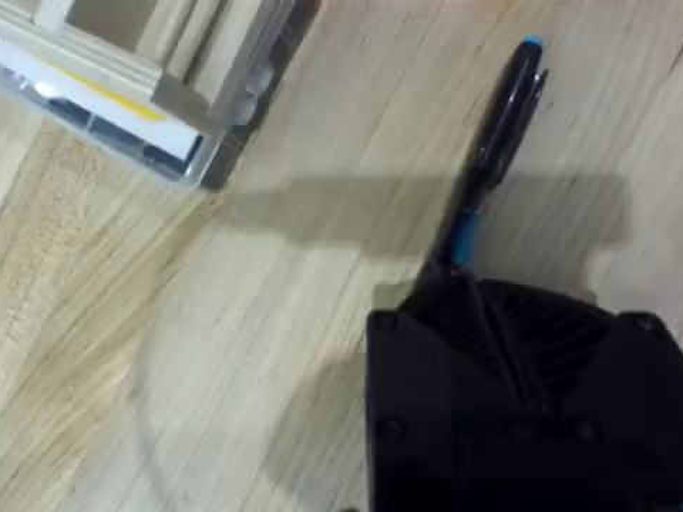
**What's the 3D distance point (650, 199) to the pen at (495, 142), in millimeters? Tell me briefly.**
Close to 64 millimeters.

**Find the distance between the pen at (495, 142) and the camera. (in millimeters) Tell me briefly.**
I'd say 199 millimeters.

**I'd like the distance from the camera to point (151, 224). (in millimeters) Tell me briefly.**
Somewhere near 228 millimeters.

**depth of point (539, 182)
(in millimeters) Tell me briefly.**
203 millimeters.

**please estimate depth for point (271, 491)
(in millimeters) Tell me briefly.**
Roughly 215 millimeters from the viewpoint.

